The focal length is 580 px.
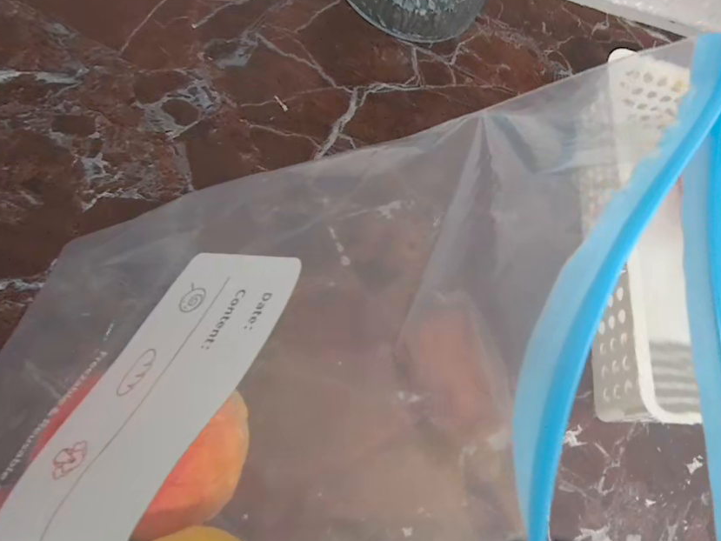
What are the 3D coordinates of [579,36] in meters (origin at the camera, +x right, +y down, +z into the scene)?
(0.201, -0.205, 0.504)

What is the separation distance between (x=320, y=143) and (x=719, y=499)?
1.160 feet

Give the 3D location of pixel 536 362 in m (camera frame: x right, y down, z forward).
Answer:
(0.031, 0.015, 0.101)

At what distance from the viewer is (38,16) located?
0.421 m

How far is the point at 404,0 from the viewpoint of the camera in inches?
16.93

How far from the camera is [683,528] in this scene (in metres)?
0.379

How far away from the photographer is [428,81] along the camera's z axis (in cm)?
45.7

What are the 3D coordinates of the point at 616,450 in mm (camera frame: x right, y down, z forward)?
(180, 122, 389)

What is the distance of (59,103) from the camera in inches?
15.99

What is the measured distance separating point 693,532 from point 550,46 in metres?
0.390

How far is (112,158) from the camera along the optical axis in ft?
1.315

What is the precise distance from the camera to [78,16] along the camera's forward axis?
1.394 feet

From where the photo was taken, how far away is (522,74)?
0.476 m

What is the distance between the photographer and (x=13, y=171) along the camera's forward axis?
1.280 ft

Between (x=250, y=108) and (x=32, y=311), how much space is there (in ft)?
0.530

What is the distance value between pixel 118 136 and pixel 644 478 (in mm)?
400
